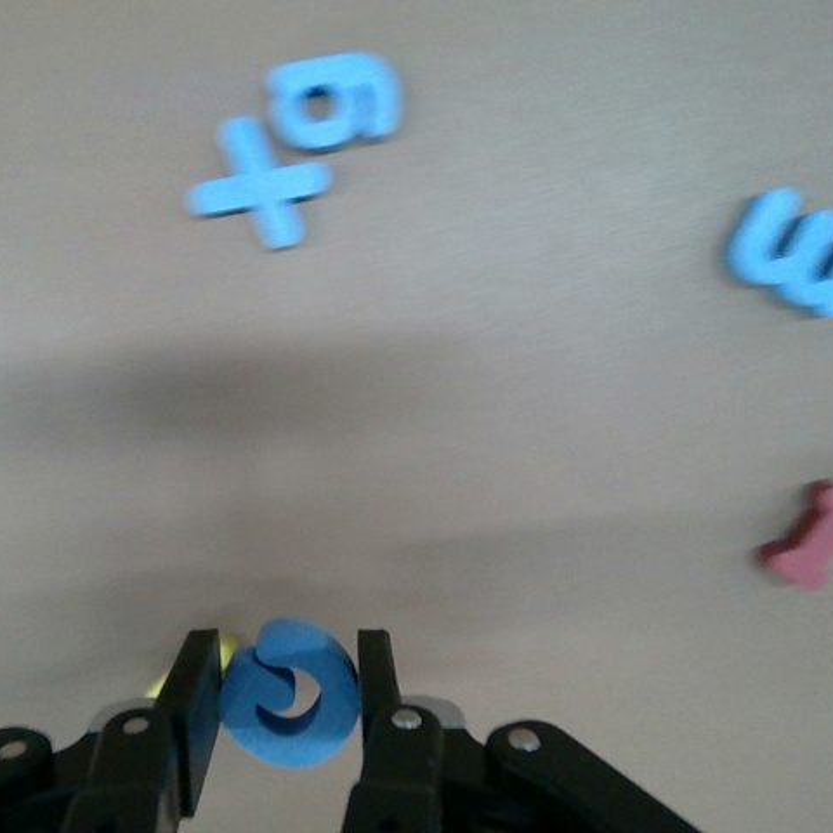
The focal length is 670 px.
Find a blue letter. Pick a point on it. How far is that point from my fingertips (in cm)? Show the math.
Where the fingertips would meet: pixel (287, 663), depth ≈ 16.4 cm
Blue letter: pixel (288, 696), depth ≈ 15.2 cm
Ahead = object depth - fingertip depth = 15.2 - 16.4 = -1.2 cm
Right of the fingertips ≈ 0.1 cm
Down from the fingertips ≈ 0.3 cm
Straight-line distance = √(ahead² + right² + down²) = √((-1.2)² + 0.1² + 0.3²) = 1.2 cm
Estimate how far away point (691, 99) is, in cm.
18.7
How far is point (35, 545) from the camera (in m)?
0.22
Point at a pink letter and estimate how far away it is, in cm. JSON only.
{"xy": [818, 537], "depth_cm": 19.7}
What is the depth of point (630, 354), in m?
0.20
